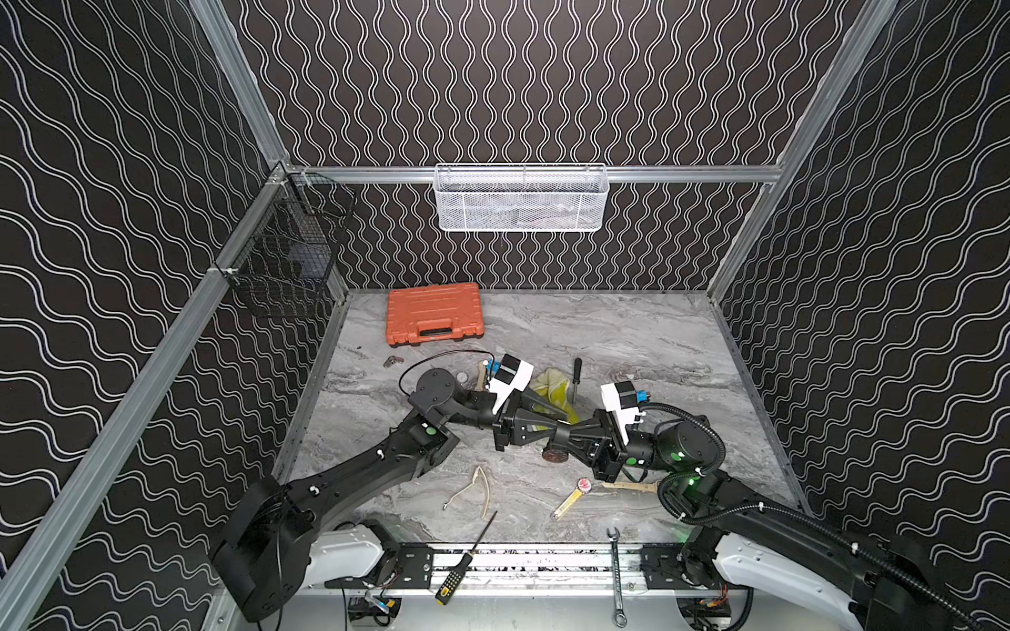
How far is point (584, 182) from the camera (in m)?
0.94
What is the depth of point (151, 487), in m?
0.60
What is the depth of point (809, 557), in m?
0.48
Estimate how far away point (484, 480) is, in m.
0.86
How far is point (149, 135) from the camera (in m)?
0.60
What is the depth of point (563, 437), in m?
0.58
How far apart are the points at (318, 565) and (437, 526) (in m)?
0.34
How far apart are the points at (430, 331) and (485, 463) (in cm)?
39.9
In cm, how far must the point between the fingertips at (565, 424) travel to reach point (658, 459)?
15.2
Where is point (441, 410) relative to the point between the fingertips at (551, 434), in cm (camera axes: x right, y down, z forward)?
-16.2, -4.4, -3.8
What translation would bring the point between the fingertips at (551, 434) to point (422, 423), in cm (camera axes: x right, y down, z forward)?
-20.2, -1.4, 1.6
